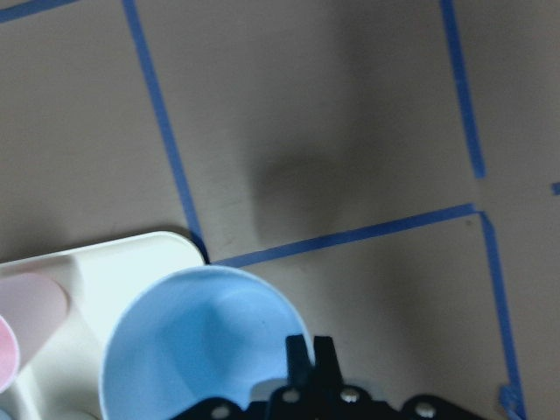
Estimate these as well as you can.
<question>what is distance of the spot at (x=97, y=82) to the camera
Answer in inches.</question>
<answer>12.9 inches.</answer>
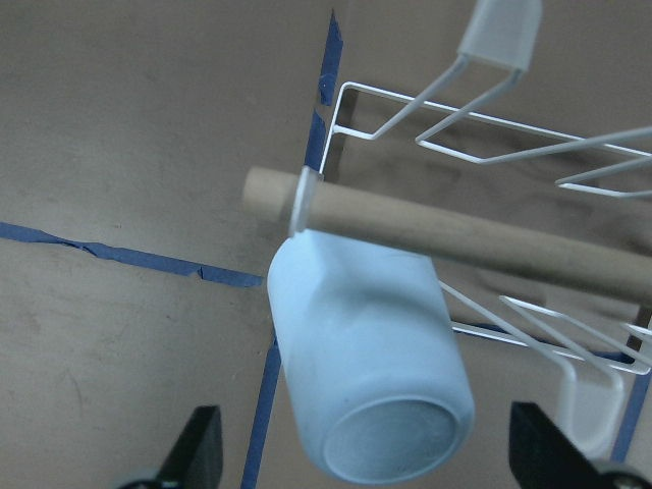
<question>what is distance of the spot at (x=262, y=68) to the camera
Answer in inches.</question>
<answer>11.4 inches.</answer>
